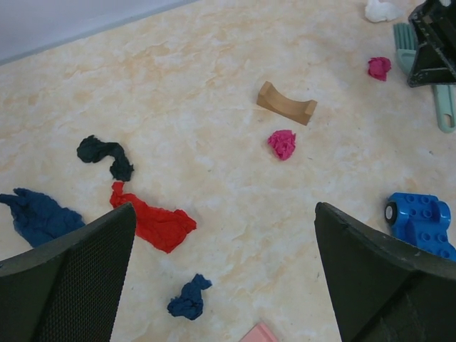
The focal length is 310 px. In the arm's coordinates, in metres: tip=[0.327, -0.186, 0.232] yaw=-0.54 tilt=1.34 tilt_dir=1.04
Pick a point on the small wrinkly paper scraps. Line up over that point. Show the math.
Small wrinkly paper scraps: pixel (156, 224)
Where the gripper would land: (232, 276)
Gap right in the picture ≈ -0.087 m
Gap up in the picture ≈ 0.055 m
Picture right, in the arm's axes = (cos(yaw), sin(yaw)) = (cos(-0.54), sin(-0.54)) = (0.858, -0.514)
Picture up, in the arm's axes = (-sin(yaw), cos(yaw)) = (0.514, 0.858)
Move = gap right × picture right + gap up × picture up = -0.087 × (0.858, -0.514) + 0.055 × (0.514, 0.858) = (-0.046, 0.092) m
Goal = tip + move = (0.327, -0.186) + (-0.046, 0.092) = (0.281, -0.094) m
Distance to move = √((-0.046)² + 0.092²) = 0.103 m
Lined up already (within 0.02 m)? 0.103 ≥ 0.02, so no
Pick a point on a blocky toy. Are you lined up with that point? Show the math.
Blocky toy: pixel (420, 223)
Where the gripper would land: (232, 276)
Gap right in the picture ≈ 0.199 m
Gap up in the picture ≈ 0.048 m
Picture right, in the arm's axes = (cos(yaw), sin(yaw)) = (cos(-0.54), sin(-0.54)) = (0.858, -0.514)
Picture up, in the arm's axes = (-sin(yaw), cos(yaw)) = (0.514, 0.858)
Move = gap right × picture right + gap up × picture up = 0.199 × (0.858, -0.514) + 0.048 × (0.514, 0.858) = (0.195, -0.061) m
Goal = tip + move = (0.327, -0.186) + (0.195, -0.061) = (0.522, -0.247) m
Distance to move = √(0.195² + (-0.061)²) = 0.204 m
Lined up (within 0.02 m)? 0.204 ≥ 0.02, so no
